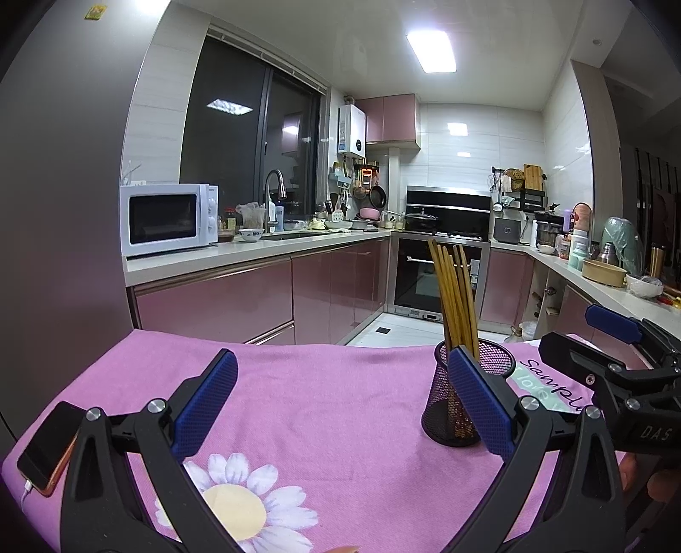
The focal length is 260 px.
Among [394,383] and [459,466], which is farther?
[394,383]

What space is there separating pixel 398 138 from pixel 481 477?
262.9 centimetres

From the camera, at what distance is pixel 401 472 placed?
0.180 meters

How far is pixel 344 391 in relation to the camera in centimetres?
30.1

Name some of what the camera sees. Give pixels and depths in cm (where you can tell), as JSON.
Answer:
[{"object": "phone", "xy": [49, 447]}, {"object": "printed daisy", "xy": [238, 506]}, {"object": "cup", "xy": [447, 407], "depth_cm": 21.4}]

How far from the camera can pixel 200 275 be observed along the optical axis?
72.1 centimetres

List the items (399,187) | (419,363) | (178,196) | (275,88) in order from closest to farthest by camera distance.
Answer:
(419,363) < (178,196) < (275,88) < (399,187)

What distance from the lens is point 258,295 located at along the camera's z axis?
0.963 metres

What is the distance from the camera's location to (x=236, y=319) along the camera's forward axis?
0.874 m

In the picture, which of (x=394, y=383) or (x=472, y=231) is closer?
(x=394, y=383)

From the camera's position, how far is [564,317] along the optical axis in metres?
0.815

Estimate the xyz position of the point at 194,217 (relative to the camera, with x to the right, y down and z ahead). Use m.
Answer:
(-0.535, -0.210, 0.833)

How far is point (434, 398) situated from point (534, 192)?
2.510 meters

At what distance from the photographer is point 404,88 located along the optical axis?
2.004 metres

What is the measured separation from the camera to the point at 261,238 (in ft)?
4.312

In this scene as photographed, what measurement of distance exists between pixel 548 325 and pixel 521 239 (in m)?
1.177

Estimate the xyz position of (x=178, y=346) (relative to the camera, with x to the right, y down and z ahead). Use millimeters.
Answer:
(-261, 114, 352)

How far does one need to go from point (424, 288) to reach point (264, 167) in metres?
1.623
